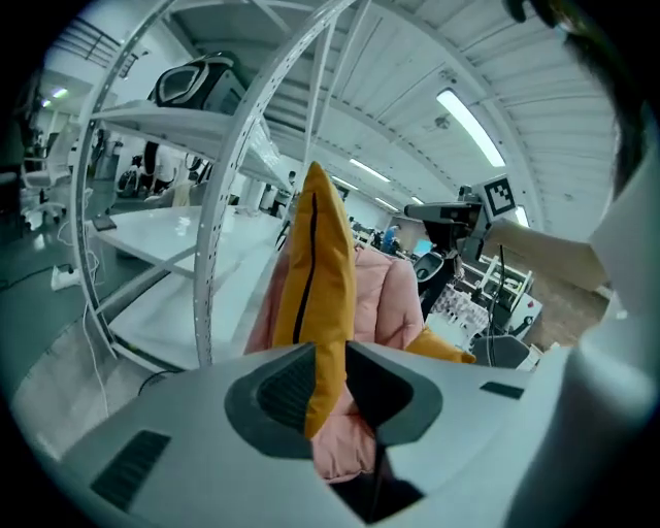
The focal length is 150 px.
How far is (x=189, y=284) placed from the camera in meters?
0.832

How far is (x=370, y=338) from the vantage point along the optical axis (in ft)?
2.068

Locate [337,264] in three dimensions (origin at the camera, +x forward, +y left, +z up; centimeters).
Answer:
(24.6, -1.2, 0.1)

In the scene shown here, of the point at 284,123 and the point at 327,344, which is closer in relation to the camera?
the point at 327,344

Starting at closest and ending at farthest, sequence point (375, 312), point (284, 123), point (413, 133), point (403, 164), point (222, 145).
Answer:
1. point (222, 145)
2. point (375, 312)
3. point (284, 123)
4. point (413, 133)
5. point (403, 164)

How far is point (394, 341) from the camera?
0.587 m

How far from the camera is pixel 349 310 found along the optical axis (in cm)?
24.7

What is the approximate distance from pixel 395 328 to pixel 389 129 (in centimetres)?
329.3

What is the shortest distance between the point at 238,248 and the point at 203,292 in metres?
0.346

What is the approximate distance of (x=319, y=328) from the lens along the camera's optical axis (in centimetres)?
23.1

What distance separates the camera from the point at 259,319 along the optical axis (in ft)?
1.086

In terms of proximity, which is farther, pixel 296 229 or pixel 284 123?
pixel 284 123

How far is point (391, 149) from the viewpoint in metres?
2.833

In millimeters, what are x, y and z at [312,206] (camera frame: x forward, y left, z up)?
(272, 31, 107)

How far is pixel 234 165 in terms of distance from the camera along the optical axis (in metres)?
0.229

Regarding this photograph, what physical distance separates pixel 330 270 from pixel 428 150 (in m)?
3.486

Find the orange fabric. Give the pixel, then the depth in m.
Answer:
(320, 277), 0.245 m

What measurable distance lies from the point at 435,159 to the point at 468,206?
3.510 m
